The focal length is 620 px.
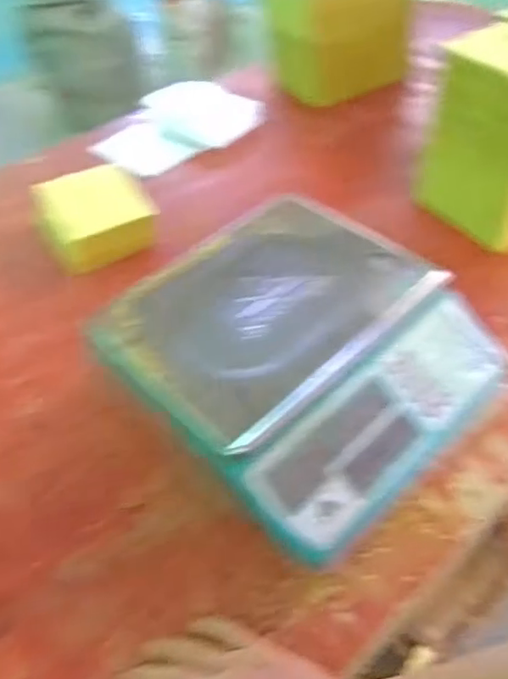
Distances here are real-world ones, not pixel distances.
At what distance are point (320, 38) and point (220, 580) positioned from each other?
85.6 cm

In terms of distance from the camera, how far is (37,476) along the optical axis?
0.612 m

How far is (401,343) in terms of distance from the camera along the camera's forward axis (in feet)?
1.935

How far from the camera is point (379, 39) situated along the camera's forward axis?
39.87 inches

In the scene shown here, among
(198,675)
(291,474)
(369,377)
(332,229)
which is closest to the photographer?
(198,675)

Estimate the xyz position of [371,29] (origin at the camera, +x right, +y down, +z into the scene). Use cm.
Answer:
(19.7, -52.0, 100.3)

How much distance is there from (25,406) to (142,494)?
17.0 cm

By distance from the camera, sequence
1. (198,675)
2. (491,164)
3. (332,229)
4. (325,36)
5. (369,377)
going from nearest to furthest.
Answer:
(198,675) → (369,377) → (332,229) → (491,164) → (325,36)

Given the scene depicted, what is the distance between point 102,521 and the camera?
0.584 meters

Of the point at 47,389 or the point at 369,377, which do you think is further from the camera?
the point at 47,389

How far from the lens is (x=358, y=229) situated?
2.222ft

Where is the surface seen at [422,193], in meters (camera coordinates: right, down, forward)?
(0.232, -0.201, 0.836)

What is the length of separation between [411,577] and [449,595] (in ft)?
1.545

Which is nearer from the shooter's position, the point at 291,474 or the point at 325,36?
the point at 291,474

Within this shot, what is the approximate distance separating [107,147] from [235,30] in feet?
6.066

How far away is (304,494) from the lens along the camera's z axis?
52.0 cm

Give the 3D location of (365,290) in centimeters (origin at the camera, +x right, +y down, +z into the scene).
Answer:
(11.1, -4.9, 61.2)

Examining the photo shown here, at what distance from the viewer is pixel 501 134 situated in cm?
71.7

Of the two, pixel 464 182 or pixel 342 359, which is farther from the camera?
pixel 464 182

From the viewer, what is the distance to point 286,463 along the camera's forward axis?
514 mm

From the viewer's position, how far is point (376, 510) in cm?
54.2

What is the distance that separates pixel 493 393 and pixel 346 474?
183 millimetres

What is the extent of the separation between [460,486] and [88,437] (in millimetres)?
366
